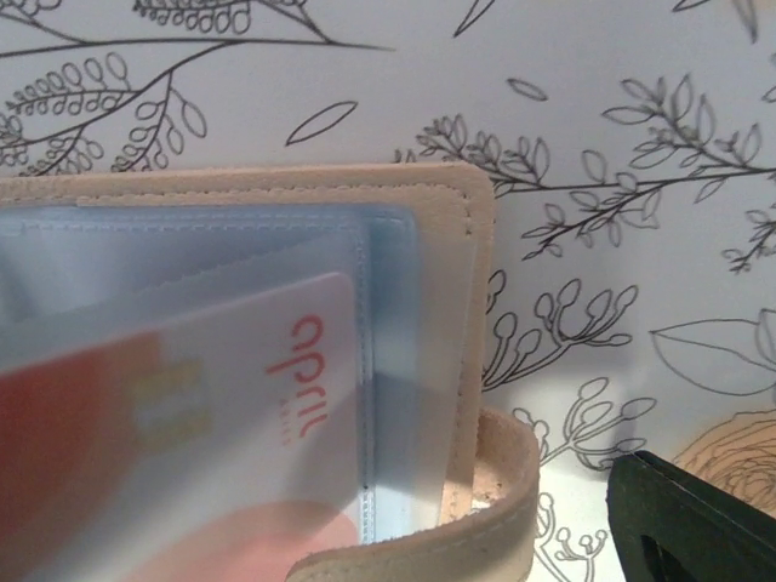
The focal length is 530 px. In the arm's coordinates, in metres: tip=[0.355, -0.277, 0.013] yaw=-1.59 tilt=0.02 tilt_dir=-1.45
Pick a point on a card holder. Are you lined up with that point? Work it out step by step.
Card holder: at (41, 249)
Spot straight below the gripper: (366, 479)
Offset right in the picture: about -0.046 m
Offset up in the picture: about 0.046 m
Picture right, in the arm's axes = (cos(yaw), sin(yaw)) = (cos(-1.59), sin(-1.59)) = (-0.019, -1.000)
Picture up, in the arm's axes = (-sin(yaw), cos(yaw)) = (1.000, -0.019)
Move = offset right * picture right + offset up * picture up = -0.046 * (-0.019, -1.000) + 0.046 * (1.000, -0.019) = (0.047, 0.045) m
Goal = tip + move = (0.355, -0.277) + (0.047, 0.045) = (0.402, -0.232) m
Length of the move = sqrt(0.047^2 + 0.045^2) = 0.065 m
Lined up (within 0.02 m)? 0.065 >= 0.02, so no
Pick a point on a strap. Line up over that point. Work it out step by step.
Strap: at (477, 551)
Spot straight below the gripper: (366, 479)
Offset right in the picture: about 0.015 m
Offset up in the picture: about 0.007 m (measured in the arm's xy plane; from this camera angle, the point appears below the landing spot)
Picture right, in the arm's axes = (cos(yaw), sin(yaw)) = (cos(-1.59), sin(-1.59)) = (-0.019, -1.000)
Picture up, in the arm's axes = (-sin(yaw), cos(yaw)) = (1.000, -0.019)
Move = offset right * picture right + offset up * picture up = 0.015 * (-0.019, -1.000) + 0.007 * (1.000, -0.019) = (0.007, -0.015) m
Goal = tip + move = (0.355, -0.277) + (0.007, -0.015) = (0.362, -0.292) m
Length of the move = sqrt(0.007^2 + (-0.015)^2) = 0.017 m
Lined up before moving (within 0.02 m)? 0.017 < 0.02, so yes
